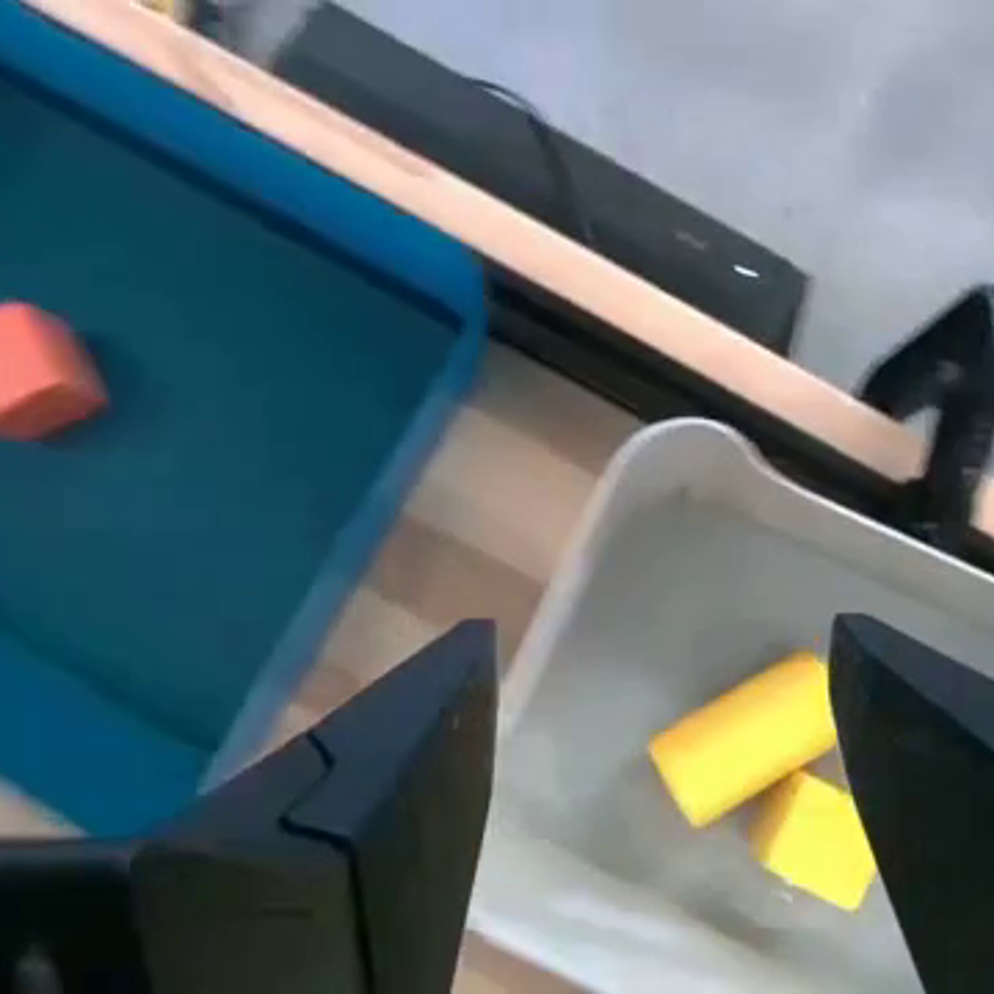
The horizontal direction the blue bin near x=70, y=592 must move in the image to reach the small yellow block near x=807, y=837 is right.
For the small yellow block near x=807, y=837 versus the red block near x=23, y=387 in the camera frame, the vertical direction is down.
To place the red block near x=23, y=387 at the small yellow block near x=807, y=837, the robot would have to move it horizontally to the right in the image.
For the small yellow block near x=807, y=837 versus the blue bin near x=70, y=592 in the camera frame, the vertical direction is down.
